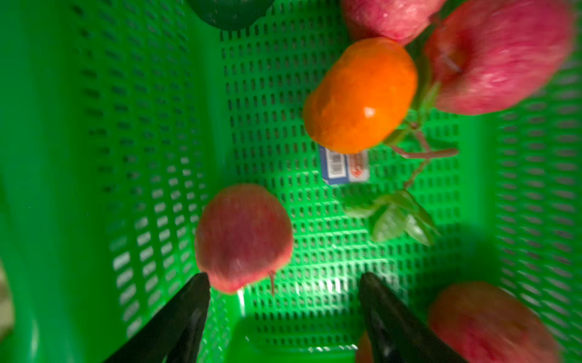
<question>Imagine looking back at the camera from the far side of the scene. Would the orange at pixel [356, 107] be on your right or left compared to the red fruit at pixel [245, 255]?</question>
<answer>Left.</answer>
<question>Scanning upward from the bottom edge of the image, which of the red fruit at pixel [245, 255] or the orange at pixel [356, 107] do you hit last?</question>
<answer>The orange.</answer>
<question>If a tool must reach the red fruit at pixel [245, 255] from the side facing the orange at pixel [356, 107], is that right or left, from the camera's view?</question>
<answer>Right.</answer>
<question>Would the basket at pixel [150, 106] have to move leftward in the picture to reach its centre?</question>
<answer>No.</answer>
